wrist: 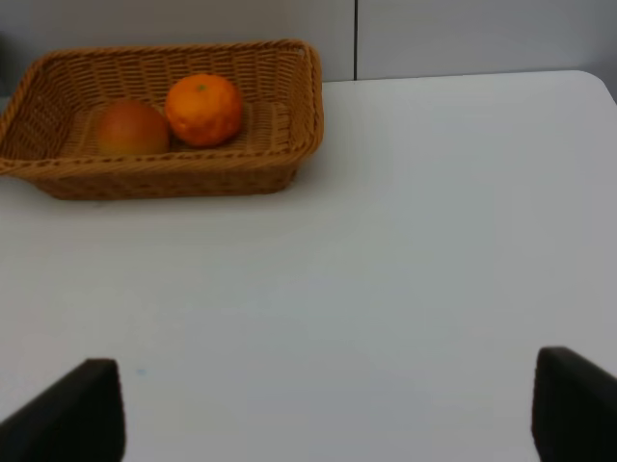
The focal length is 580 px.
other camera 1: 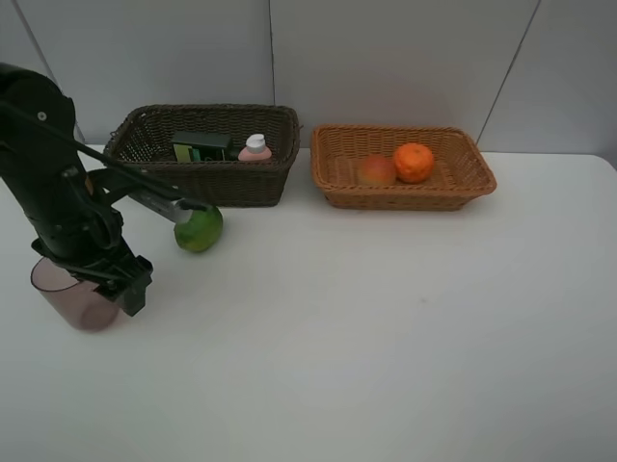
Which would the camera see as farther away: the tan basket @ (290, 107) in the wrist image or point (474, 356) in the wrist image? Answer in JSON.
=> {"answer": "tan basket @ (290, 107) in the wrist image"}
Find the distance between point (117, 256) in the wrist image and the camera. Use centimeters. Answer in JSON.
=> {"answer_cm": 51.4}
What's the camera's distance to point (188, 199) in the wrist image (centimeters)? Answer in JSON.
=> {"answer_cm": 55.8}
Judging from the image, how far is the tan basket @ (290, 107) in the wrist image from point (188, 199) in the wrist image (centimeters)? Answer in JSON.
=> {"answer_cm": 15.7}
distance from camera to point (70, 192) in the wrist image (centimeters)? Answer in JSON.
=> {"answer_cm": 54.2}
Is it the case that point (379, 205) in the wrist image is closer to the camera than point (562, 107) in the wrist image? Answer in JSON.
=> {"answer": true}
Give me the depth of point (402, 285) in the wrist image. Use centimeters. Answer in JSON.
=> {"answer_cm": 47.3}
